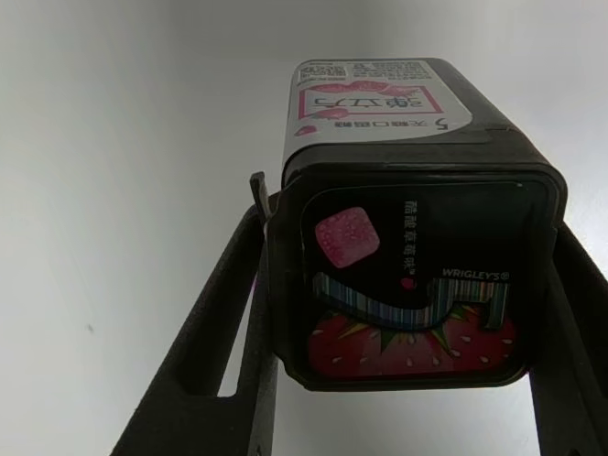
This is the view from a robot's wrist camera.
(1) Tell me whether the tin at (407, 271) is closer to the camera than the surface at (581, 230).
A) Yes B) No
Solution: A)
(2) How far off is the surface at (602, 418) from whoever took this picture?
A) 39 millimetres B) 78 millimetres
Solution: B)
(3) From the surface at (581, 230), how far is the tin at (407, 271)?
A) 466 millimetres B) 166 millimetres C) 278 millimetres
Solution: B)
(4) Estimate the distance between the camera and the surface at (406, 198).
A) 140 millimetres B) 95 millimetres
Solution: B)
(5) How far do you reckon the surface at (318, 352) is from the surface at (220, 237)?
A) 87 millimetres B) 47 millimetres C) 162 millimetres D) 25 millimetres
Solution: C)
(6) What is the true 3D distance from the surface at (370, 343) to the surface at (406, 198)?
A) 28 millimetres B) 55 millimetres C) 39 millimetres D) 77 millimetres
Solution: A)
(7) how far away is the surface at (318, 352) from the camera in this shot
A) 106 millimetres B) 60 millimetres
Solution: A)
